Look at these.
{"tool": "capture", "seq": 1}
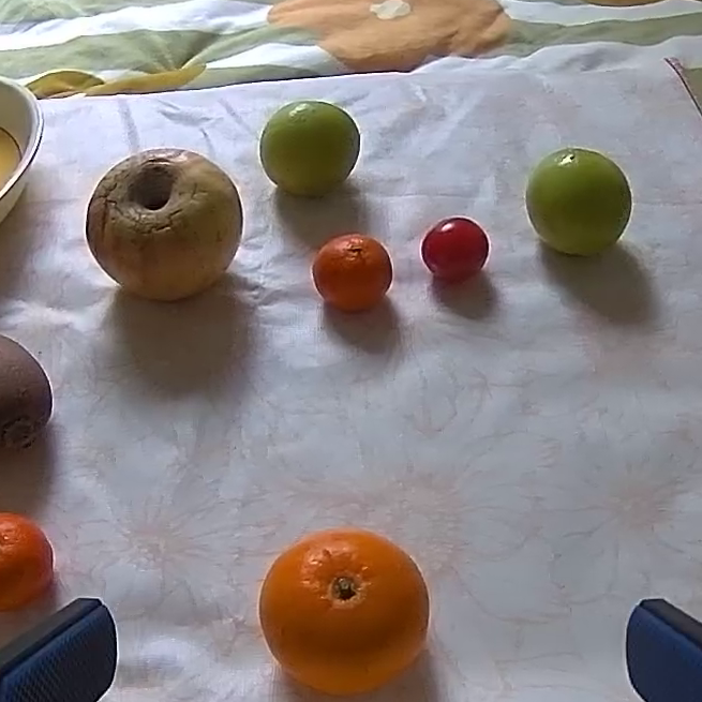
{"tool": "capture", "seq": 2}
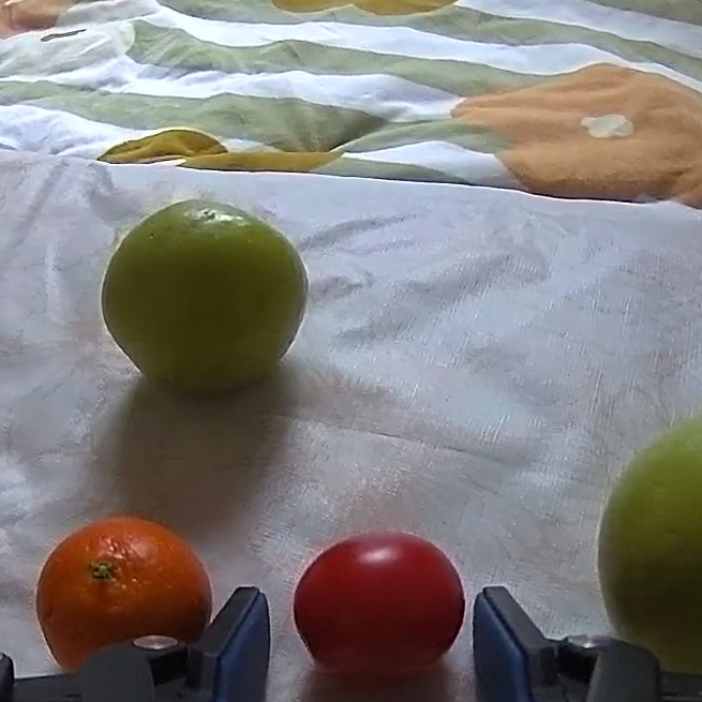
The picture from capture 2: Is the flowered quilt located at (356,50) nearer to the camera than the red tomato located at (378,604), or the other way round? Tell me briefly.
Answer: Closer: the red tomato
